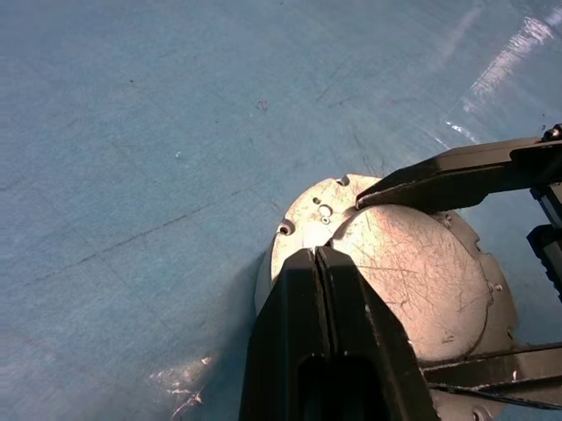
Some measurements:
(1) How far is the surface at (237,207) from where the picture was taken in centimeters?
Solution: 15.7
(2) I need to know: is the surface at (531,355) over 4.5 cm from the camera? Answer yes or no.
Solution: Yes
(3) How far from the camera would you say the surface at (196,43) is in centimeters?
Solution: 20.3
